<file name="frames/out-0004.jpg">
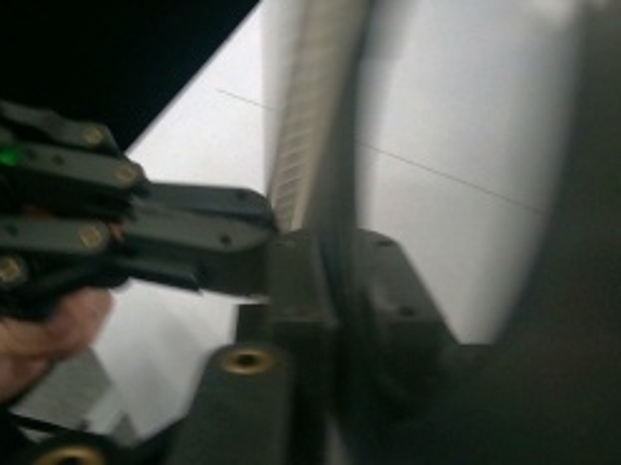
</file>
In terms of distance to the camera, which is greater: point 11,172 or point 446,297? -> The more distant is point 446,297.
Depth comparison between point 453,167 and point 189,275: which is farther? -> I'd go with point 453,167.
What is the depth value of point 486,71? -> Approximately 0.291m.
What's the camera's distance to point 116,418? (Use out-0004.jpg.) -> That's 0.299m.
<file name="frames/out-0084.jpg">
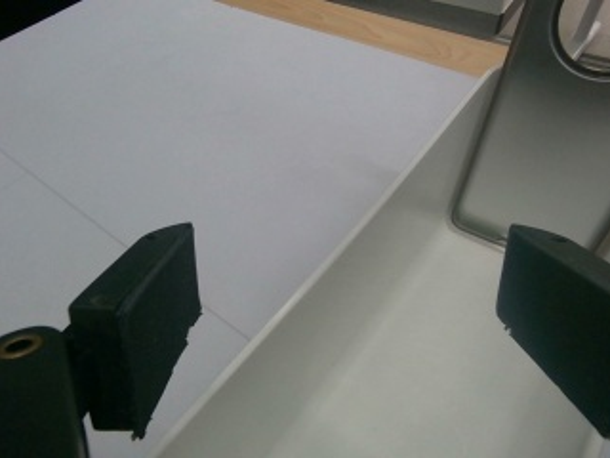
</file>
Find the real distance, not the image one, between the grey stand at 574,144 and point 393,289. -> They're about 0.121m apart.
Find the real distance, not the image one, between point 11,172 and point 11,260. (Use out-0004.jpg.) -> roughly 0.037m
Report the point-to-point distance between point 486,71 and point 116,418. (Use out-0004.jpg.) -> Close to 0.275m.
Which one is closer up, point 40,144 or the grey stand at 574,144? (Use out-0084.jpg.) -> The grey stand at 574,144 is closer to the camera.
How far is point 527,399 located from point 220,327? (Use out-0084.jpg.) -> The distance is about 0.167m.
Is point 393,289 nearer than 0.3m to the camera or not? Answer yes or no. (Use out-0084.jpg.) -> yes
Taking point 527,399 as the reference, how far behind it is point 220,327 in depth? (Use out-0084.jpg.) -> Point 220,327 sits 0.042m further back.
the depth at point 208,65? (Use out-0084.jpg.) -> Roughly 0.421m from the viewpoint.
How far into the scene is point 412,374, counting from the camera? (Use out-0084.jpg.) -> Looks like 0.215m.
